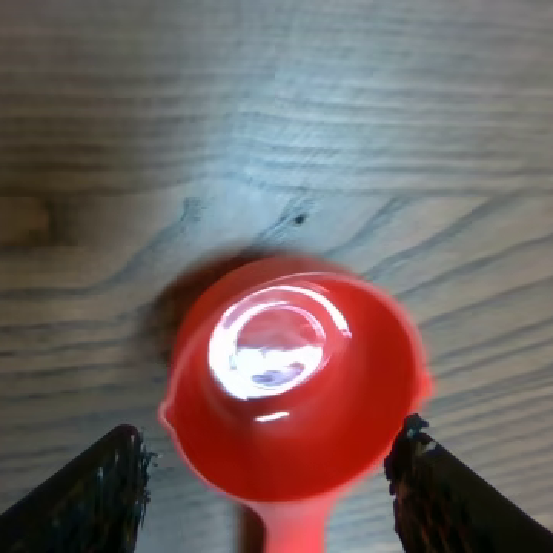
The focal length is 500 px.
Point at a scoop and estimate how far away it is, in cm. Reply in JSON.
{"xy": [300, 381], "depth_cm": 14.7}
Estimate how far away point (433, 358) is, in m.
0.16
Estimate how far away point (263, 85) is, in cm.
13.5
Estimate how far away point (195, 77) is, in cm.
13.1
